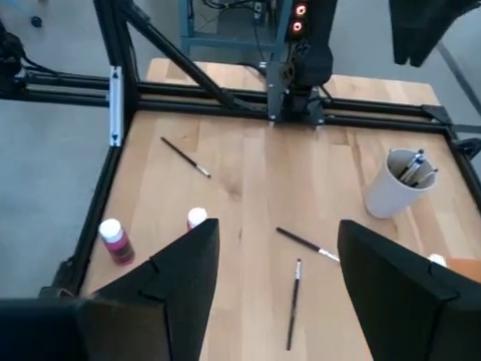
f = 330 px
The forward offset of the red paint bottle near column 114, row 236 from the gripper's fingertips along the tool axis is 11.2 in.
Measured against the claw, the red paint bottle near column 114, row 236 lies left.
